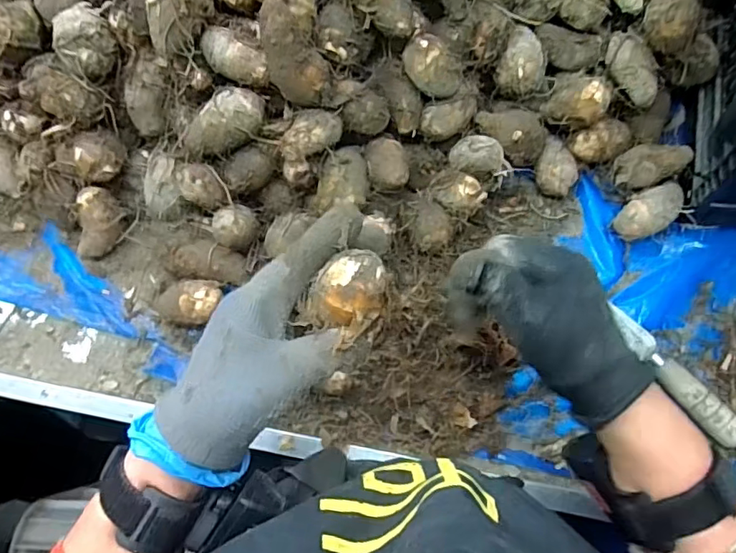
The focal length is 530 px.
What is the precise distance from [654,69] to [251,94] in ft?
1.175

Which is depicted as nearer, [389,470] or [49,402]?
[389,470]

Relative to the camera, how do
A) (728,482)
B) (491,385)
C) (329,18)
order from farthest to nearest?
(491,385)
(329,18)
(728,482)

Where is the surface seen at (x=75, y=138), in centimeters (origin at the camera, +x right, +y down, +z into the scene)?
(-26.7, -12.6, 48.8)

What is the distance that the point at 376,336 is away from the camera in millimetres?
477

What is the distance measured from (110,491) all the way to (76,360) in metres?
0.266

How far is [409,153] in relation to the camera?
49.3 centimetres

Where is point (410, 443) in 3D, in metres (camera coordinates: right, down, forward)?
(0.037, 0.145, 0.465)

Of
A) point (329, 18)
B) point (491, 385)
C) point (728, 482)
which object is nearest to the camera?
point (728, 482)

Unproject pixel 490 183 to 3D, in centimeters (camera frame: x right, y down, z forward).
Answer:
(10.9, -8.2, 47.5)

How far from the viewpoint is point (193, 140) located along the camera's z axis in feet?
1.461

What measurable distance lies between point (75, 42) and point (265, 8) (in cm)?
17.1

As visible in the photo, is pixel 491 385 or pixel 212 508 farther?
pixel 491 385

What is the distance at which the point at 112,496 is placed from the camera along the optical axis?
0.285 metres

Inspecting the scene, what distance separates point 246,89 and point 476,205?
0.716 ft

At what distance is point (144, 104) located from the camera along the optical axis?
481 millimetres

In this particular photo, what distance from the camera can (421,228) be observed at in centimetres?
48.5

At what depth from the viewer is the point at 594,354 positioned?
28.8cm

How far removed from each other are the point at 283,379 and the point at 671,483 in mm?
211

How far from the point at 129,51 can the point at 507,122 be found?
340mm

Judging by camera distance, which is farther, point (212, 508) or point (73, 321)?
point (73, 321)

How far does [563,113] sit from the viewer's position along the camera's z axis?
0.489 metres

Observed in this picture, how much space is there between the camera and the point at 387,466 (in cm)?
31.5
